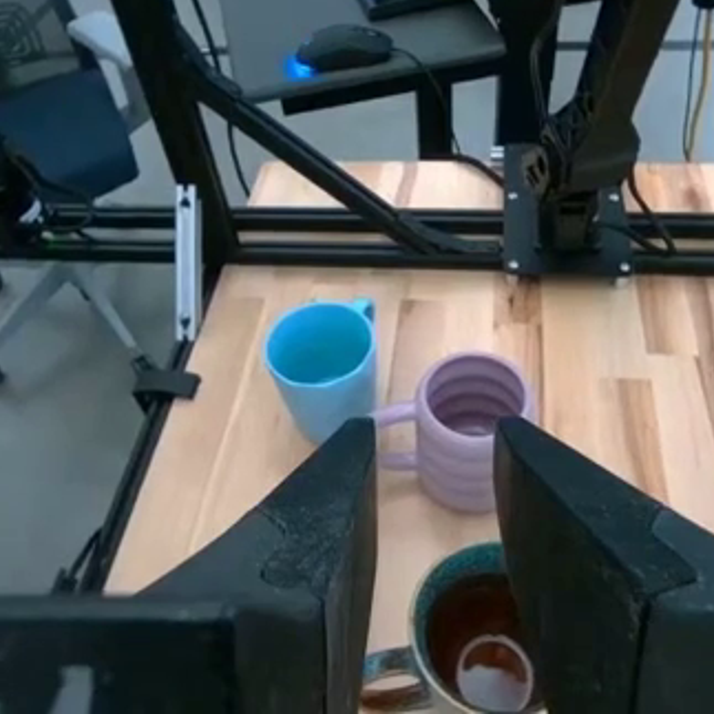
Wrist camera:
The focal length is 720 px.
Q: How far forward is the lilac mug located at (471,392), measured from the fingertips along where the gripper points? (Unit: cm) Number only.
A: 39.5
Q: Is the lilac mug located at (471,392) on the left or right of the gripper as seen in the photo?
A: right
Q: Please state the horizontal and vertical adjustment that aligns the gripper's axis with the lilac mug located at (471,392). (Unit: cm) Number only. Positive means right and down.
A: [6.3, 18.8]
